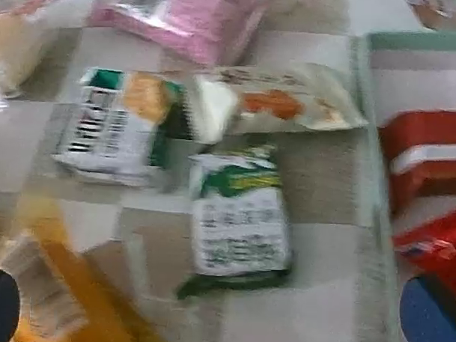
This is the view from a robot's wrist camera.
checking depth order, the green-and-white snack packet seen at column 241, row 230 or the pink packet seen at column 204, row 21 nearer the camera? The green-and-white snack packet
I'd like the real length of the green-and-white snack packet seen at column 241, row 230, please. 6.4 cm
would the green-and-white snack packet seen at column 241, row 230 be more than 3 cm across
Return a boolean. True
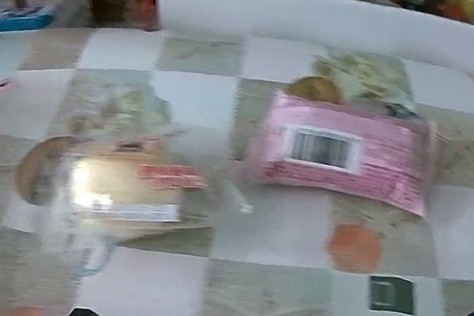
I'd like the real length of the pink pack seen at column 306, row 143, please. 9.9 cm
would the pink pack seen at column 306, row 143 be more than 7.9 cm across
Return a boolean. False
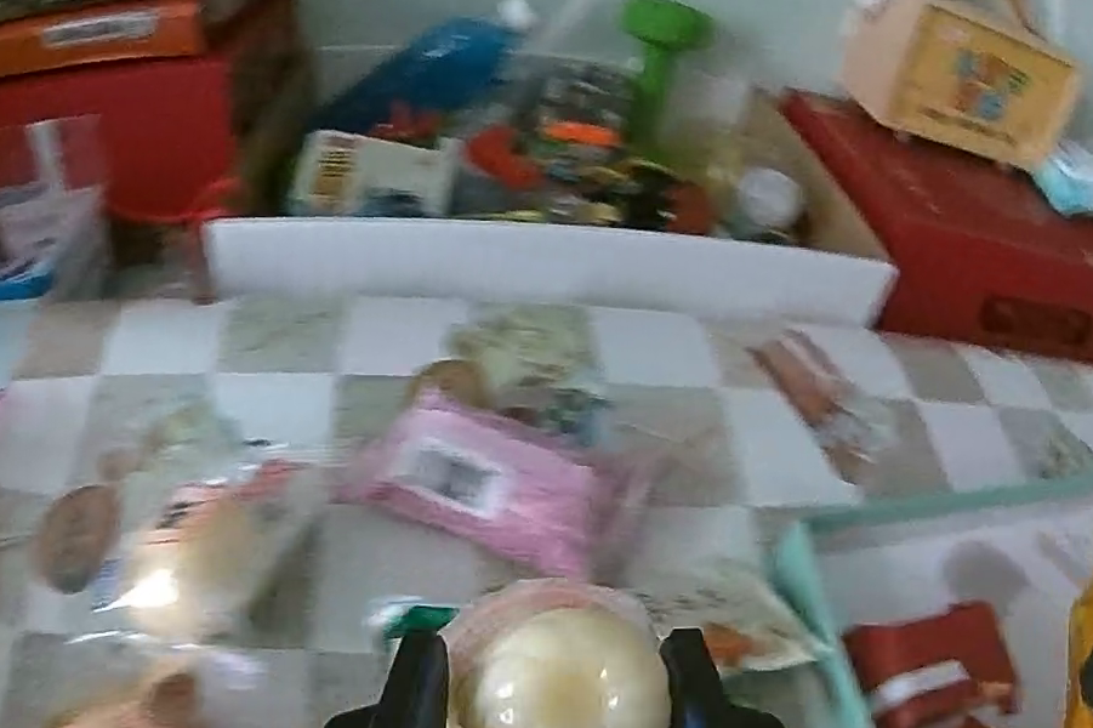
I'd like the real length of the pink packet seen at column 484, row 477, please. 11.1 cm
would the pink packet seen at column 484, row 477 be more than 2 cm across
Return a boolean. True
